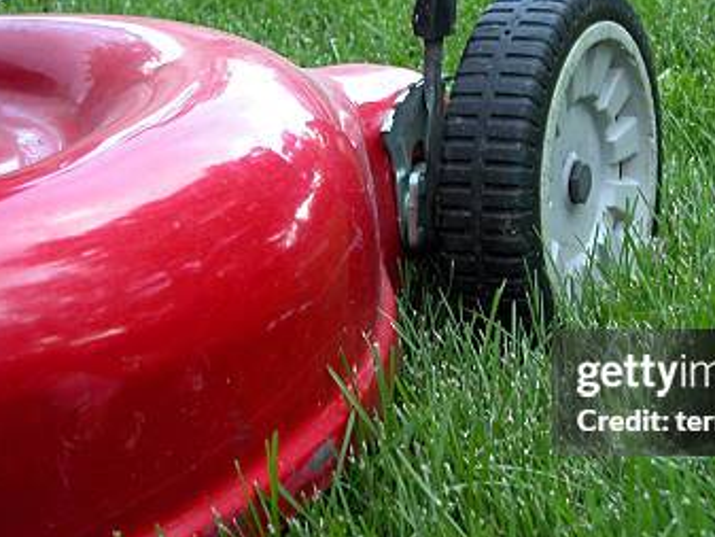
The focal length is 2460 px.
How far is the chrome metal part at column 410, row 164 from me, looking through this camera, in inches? Approximately 56.7 in.
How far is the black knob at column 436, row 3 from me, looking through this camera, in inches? Approximately 58.5 in.
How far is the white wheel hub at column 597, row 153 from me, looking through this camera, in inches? Approximately 61.9 in.
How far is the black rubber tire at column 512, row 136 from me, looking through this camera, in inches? Approximately 55.4 in.
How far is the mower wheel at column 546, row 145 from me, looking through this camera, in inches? Approximately 56.5 in.
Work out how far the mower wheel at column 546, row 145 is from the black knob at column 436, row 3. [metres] Somewhere around 0.120 m.
